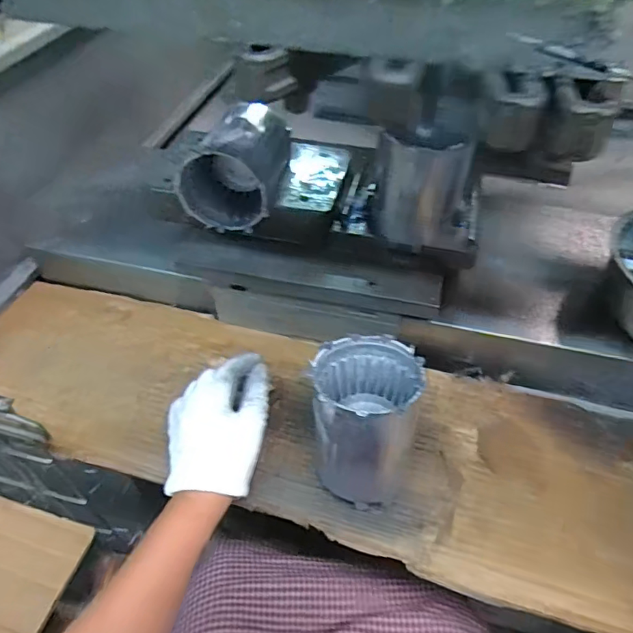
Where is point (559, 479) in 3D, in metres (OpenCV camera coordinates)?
(0.228, 0.153, 0.472)

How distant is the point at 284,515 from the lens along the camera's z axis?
463 mm

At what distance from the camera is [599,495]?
1.520ft

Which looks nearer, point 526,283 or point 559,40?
point 559,40

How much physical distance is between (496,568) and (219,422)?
0.267 metres

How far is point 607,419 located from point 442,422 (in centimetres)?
17.1

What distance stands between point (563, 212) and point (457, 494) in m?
0.422

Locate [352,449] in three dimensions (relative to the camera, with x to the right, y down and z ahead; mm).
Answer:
(29, 108, 409)

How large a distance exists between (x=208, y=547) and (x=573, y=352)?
522 millimetres

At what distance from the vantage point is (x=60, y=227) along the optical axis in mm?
637

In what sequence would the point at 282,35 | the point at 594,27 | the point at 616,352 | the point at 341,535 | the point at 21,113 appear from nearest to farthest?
the point at 594,27
the point at 282,35
the point at 341,535
the point at 616,352
the point at 21,113

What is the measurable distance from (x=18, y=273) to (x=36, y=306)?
0.097 m

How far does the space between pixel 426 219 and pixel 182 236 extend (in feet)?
0.903

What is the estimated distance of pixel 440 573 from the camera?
16.65 inches

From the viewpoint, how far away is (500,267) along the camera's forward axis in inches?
23.17

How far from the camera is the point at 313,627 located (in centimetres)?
55.3

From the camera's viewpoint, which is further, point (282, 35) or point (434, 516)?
point (434, 516)

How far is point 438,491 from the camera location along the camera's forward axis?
469 millimetres

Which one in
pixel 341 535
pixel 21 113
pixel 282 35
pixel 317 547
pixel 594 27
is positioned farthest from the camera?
pixel 317 547

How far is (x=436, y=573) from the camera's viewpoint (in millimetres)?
423

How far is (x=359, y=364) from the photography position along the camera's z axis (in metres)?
0.464

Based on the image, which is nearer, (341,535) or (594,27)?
(594,27)

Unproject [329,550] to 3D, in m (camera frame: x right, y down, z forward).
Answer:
(0.017, 0.316, 0.678)
